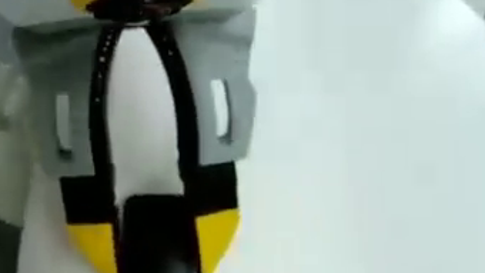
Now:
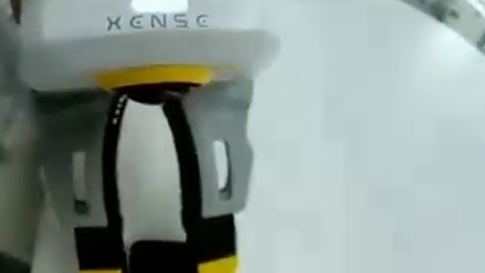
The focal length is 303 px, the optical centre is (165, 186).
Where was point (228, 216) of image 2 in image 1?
[229, 164]
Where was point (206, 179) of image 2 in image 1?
[203, 121]
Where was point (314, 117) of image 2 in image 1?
[317, 72]
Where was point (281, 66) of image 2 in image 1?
[282, 20]
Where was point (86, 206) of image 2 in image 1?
[71, 153]
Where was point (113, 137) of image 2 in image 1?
[101, 78]
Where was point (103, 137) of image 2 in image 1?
[90, 78]
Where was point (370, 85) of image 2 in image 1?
[374, 44]
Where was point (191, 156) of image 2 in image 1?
[186, 92]
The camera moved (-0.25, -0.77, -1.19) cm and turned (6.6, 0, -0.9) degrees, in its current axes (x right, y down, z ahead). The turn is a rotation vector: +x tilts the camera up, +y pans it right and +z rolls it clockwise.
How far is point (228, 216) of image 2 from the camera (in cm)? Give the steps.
Match in image 1: (229, 164)
Lens distortion: small
Corrected for the turn = (229, 164) rotated by (-6.6, 0, 0.9) degrees = (229, 200)
Disparity in y = 200 - 216 = -16 px
Pixels from centre = 200 - 186 = 14 px
Depth = (focal length × move down - pixels from centre × move ahead) / disparity = (303 × (-0.77) - 14 × (-1.19)) / (-16) = (-233.31 - (-16.66)) / (-16) = -216.65 / (-16) = 13.5 cm
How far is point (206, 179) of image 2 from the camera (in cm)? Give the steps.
Match in image 1: (203, 121)
Lens distortion: small
Corrected for the turn = (203, 121) rotated by (-6.6, 0, 0.9) degrees = (203, 157)
Disparity in y = 157 - 179 = -22 px
Pixels from centre = 157 - 186 = -29 px
Depth = (focal length × move down - pixels from centre × move ahead) / disparity = (303 × (-0.77) - (-29) × (-1.19)) / (-22) = (-233.31 - 34.51) / (-22) = -267.82 / (-22) = 12.2 cm
